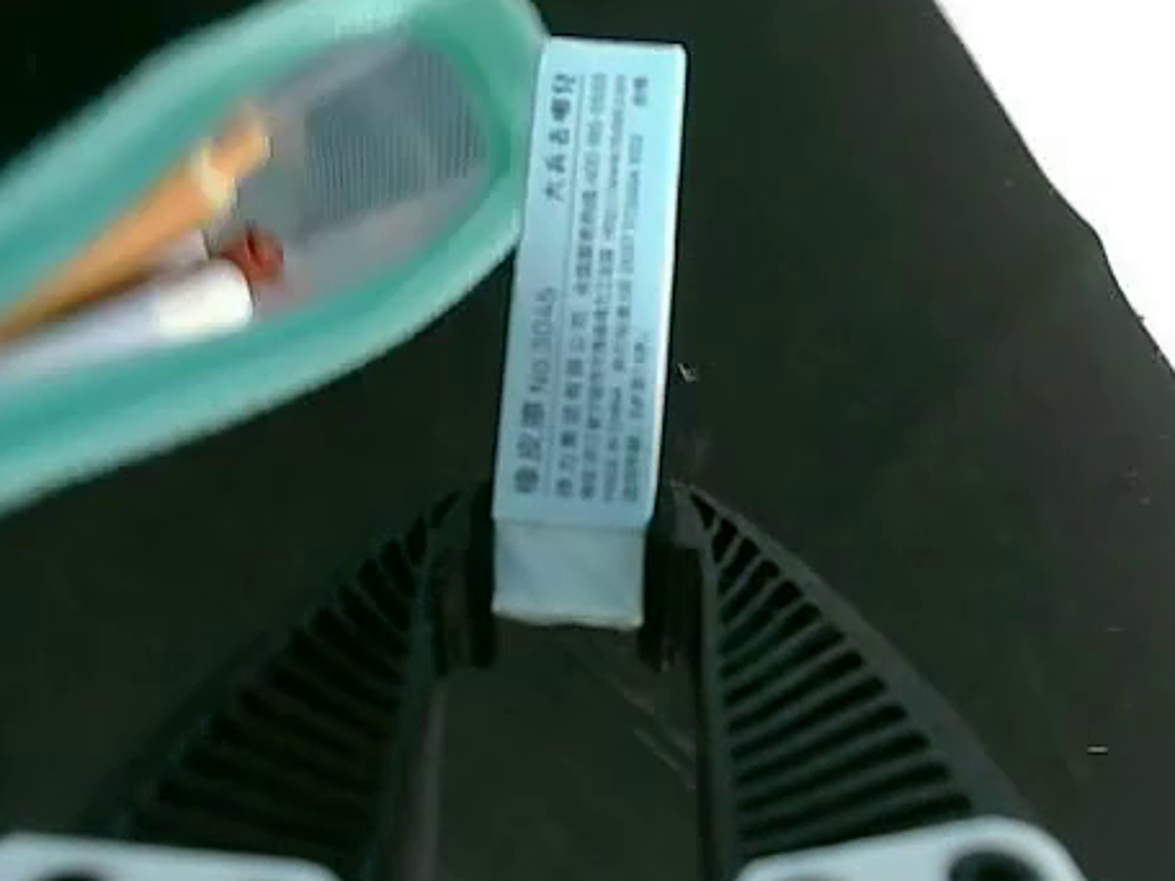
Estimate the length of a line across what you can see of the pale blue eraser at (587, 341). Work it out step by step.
Real size ≈ 6.9 cm
Edge pixels: (564, 624), (613, 41)
Size in the image = √((613 - 564)² + (624 - 41)²) = 585 px
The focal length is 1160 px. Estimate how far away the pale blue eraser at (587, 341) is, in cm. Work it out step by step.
Depth = focal length × real size / size in the image = 1160 × 6.9 / 585 = 13.7 cm
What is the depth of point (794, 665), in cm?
10.2
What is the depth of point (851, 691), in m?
0.10
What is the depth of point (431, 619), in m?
0.11
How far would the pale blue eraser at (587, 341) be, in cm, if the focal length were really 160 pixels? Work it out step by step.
Depth = focal length × real size / size in the image = 160 × 6.9 / 585 = 1.9 cm
